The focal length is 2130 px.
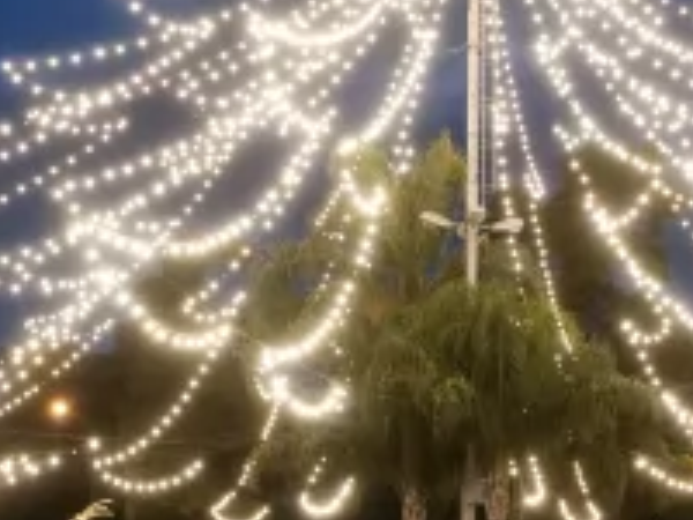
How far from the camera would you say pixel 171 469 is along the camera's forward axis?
202 ft

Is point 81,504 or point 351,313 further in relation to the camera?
point 81,504

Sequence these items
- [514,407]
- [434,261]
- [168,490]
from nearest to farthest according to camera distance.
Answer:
[514,407], [434,261], [168,490]

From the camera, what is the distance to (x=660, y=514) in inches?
2545

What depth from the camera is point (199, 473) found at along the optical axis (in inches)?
2401

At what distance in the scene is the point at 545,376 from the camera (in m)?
36.9

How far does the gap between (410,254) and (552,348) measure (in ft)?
20.7

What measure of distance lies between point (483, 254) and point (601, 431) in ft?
15.3

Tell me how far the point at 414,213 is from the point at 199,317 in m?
5.57

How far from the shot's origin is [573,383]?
37712 mm

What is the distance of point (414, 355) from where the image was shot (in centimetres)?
3729

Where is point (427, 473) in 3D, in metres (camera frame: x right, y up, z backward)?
(1.46, -3.80, -38.20)

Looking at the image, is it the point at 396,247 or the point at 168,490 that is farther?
the point at 168,490

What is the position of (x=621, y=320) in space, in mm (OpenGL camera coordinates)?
(6762, -1491, -52152)

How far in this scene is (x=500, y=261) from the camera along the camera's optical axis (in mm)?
41186

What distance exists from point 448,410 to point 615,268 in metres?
19.1

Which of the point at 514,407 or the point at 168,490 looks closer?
the point at 514,407

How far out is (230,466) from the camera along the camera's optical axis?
6196cm

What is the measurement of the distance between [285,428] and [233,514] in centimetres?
1506

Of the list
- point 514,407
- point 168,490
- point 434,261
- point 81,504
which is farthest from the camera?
point 81,504

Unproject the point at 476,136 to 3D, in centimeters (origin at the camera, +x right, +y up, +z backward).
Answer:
(231, 218, -3772)

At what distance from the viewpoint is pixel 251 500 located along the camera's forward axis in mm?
57465

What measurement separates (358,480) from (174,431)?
24131 mm
